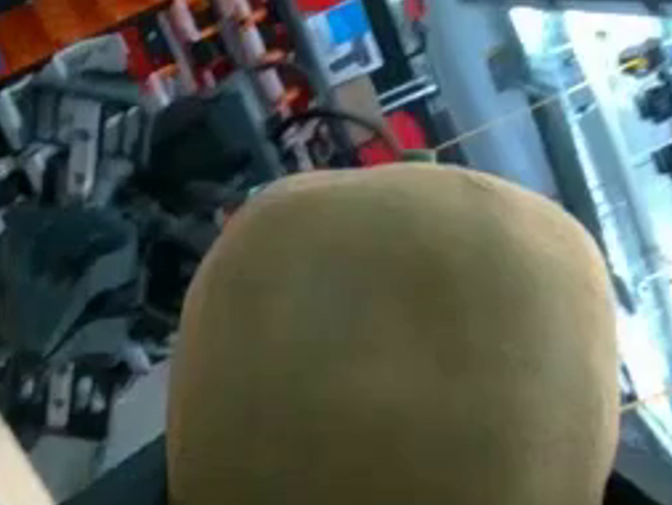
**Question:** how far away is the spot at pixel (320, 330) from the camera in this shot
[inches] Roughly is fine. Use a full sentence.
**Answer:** Relative to the camera, the spot at pixel (320, 330) sits at a depth of 3 in.

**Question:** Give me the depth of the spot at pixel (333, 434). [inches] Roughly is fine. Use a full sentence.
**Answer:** Measured from the camera, the spot at pixel (333, 434) is 3 in away.

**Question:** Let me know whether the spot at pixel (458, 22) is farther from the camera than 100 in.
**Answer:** yes

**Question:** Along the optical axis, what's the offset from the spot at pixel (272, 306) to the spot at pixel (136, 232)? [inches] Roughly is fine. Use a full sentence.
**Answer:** The spot at pixel (136, 232) is farther from the camera than the spot at pixel (272, 306) by 13 in.

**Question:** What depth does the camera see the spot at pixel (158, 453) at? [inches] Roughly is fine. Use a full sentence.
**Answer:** In camera coordinates, the spot at pixel (158, 453) has a depth of 4 in.

